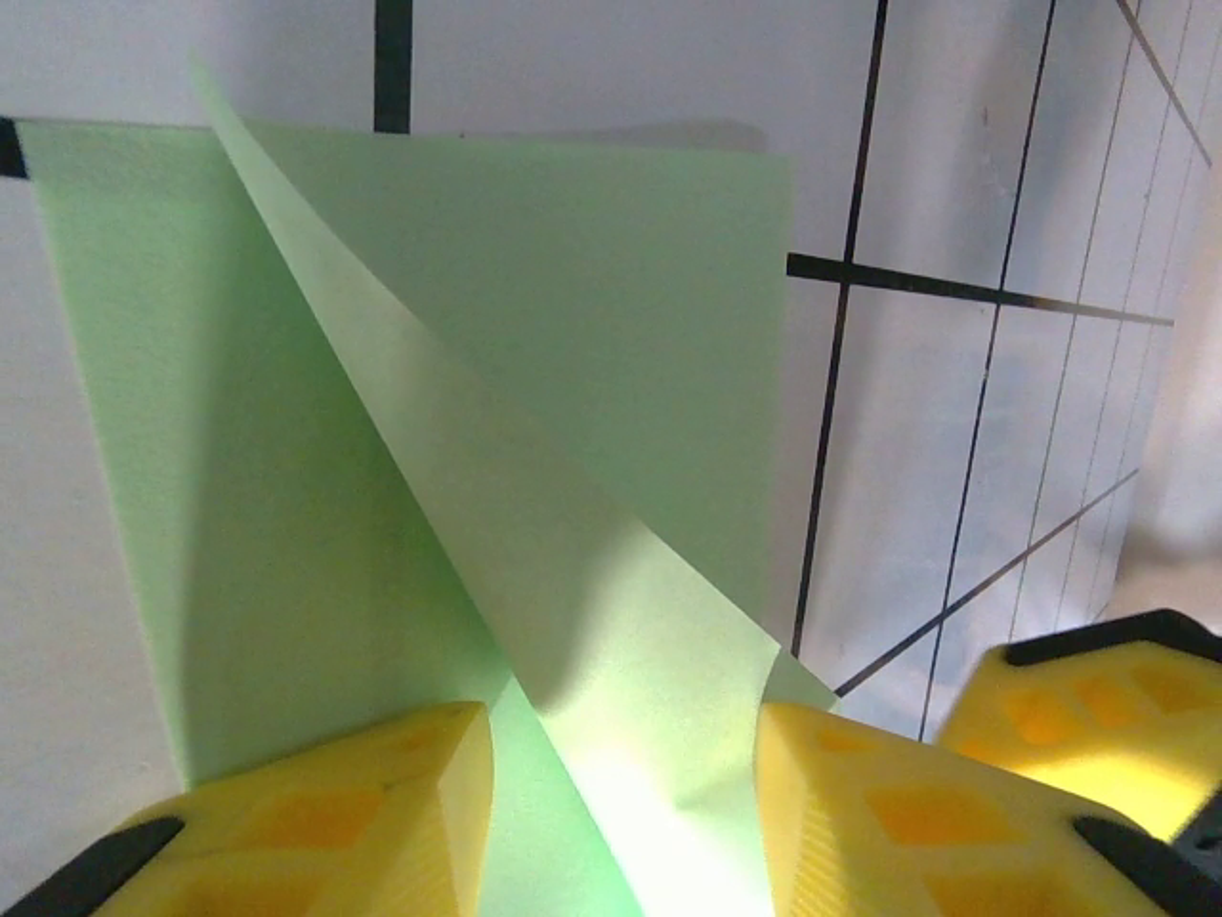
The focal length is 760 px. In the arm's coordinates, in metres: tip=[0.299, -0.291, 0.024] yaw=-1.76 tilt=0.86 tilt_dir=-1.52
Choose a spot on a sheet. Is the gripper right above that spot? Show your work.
Sheet: at (575, 344)
Where the gripper would land: (586, 720)
Gap right in the image ≈ 0.008 m
Gap up in the image ≈ 0.046 m
Image right, in the arm's axes = (cos(yaw), sin(yaw)) = (cos(-1.76), sin(-1.76)) = (-0.188, -0.982)
Image up, in the arm's axes = (-sin(yaw), cos(yaw)) = (0.982, -0.188)
Move = gap right × image right + gap up × image up = 0.008 × (-0.188, -0.982) + 0.046 × (0.982, -0.188) = (0.044, -0.017) m
New position = tip + move = (0.299, -0.291) + (0.044, -0.017) = (0.343, -0.308) m
Distance to move = √(0.044² + (-0.017)²) = 0.047 m
Lined up (within 0.02 m)? 0.047 ≥ 0.02, so no
